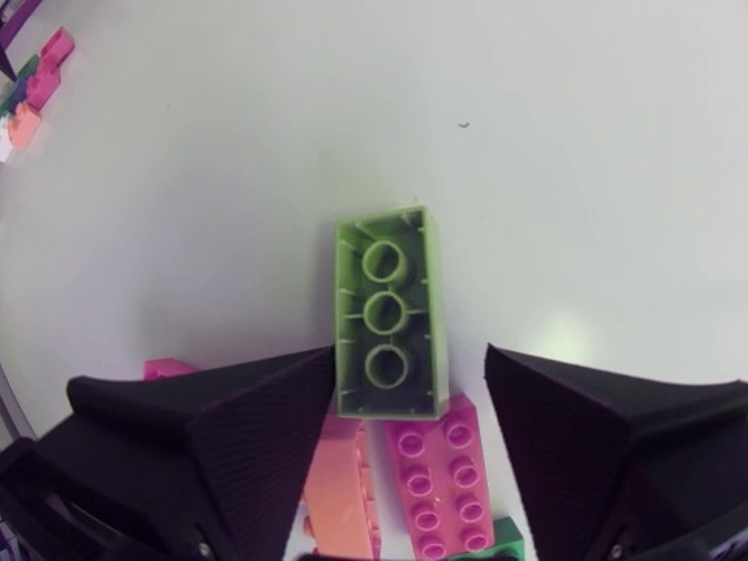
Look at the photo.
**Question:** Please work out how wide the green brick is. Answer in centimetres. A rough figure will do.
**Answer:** 3 cm

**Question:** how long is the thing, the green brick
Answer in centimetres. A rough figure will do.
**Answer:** 7 cm

